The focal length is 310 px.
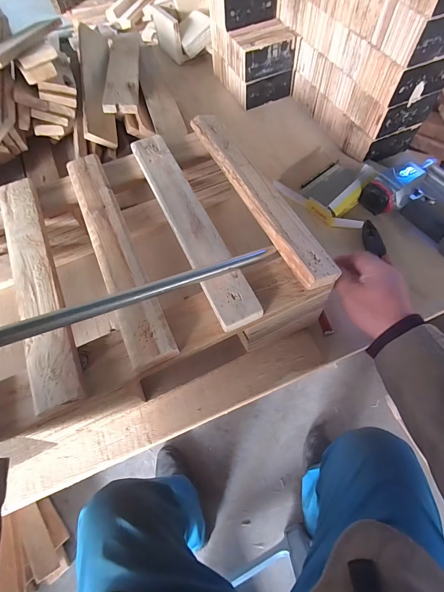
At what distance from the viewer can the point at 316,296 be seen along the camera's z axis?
38.6 centimetres

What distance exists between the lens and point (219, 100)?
76.8 cm

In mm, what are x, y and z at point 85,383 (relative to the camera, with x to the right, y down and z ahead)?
(-145, 93, 333)

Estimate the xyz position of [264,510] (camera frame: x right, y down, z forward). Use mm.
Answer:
(122, 622, 905)

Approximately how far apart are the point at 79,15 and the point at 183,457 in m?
2.152

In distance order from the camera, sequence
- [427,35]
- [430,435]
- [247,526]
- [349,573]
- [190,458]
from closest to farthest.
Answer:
[430,435]
[349,573]
[427,35]
[247,526]
[190,458]

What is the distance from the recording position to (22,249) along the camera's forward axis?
1.344ft

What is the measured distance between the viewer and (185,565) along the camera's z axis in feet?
1.555

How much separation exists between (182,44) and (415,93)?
0.612 m

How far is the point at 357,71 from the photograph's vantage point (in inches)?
22.00

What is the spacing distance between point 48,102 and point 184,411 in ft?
1.965

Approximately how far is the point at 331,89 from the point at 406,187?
10.48 inches

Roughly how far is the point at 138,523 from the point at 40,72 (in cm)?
75.7

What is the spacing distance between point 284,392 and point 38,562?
0.830m

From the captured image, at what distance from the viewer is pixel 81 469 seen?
0.402m

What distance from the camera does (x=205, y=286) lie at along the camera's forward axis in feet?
1.196

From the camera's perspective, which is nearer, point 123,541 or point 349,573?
point 349,573

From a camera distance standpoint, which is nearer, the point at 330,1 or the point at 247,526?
the point at 330,1

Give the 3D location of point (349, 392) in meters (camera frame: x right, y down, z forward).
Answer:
(0.411, 0.311, 1.008)

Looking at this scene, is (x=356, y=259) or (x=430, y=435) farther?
(x=356, y=259)

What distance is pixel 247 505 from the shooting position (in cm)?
91.7

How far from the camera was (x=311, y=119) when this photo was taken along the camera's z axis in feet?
2.361

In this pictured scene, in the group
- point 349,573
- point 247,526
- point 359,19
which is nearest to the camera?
point 349,573
